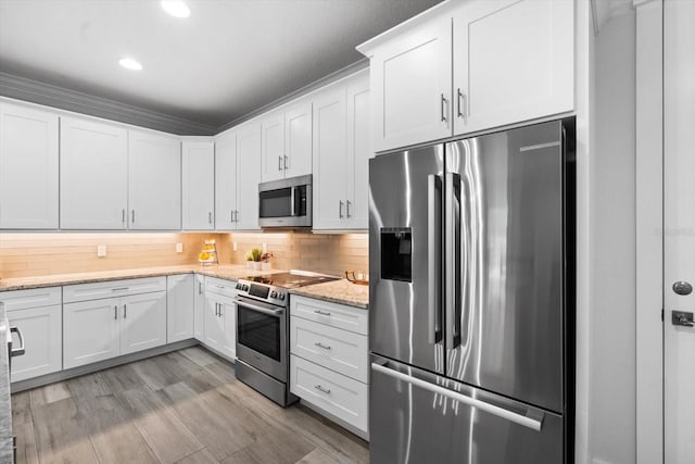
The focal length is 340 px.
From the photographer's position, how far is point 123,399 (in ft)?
9.03

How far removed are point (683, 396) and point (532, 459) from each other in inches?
35.0

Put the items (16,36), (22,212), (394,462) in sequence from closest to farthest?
(394,462), (16,36), (22,212)

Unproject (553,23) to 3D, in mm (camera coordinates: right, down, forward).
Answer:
(812, -823, 1352)

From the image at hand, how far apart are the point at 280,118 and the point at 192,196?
5.33 feet

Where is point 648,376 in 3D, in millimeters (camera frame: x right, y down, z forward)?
(1478, 708, 1680)

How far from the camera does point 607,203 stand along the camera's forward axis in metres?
1.79

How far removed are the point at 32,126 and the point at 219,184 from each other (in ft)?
5.48

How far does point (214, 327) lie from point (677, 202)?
12.1ft

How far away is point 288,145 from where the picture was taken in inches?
123

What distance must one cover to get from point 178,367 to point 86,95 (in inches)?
117

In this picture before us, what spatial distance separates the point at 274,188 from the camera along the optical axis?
127 inches

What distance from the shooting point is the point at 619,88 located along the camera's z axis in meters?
1.76

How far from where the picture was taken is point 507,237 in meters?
1.40

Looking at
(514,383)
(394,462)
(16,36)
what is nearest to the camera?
(514,383)

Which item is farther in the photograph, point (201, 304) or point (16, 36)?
point (201, 304)

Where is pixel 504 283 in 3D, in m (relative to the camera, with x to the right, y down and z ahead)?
(0.65, 0.21, 1.41)

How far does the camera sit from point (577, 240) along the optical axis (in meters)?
1.32

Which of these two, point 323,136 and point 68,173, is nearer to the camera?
point 323,136

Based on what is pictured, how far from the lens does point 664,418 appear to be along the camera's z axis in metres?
1.64

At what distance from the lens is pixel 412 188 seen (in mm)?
1721

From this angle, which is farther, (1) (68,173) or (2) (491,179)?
(1) (68,173)

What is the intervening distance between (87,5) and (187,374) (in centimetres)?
297
